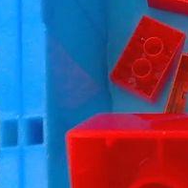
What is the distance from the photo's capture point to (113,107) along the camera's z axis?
0.259 metres

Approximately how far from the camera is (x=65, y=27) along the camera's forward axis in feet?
0.623

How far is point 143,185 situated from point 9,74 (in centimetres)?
11.6

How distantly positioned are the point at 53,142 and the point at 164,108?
0.368ft

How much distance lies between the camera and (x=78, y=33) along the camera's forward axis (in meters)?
0.211

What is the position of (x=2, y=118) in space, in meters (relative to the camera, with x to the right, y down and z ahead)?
(-0.037, 0.011, 0.160)

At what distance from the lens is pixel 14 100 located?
16.1 cm

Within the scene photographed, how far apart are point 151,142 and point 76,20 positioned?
0.159 metres

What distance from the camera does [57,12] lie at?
183 mm

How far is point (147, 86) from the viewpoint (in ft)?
0.801

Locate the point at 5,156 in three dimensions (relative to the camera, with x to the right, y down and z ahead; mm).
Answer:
(-35, 25, 156)

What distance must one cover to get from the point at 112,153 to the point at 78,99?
135 mm

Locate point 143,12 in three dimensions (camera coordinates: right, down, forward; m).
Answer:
(0.036, -0.057, 0.273)

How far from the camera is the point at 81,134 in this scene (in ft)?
0.199

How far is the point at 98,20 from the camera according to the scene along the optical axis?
0.256 metres

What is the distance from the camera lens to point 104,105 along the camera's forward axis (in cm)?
24.1
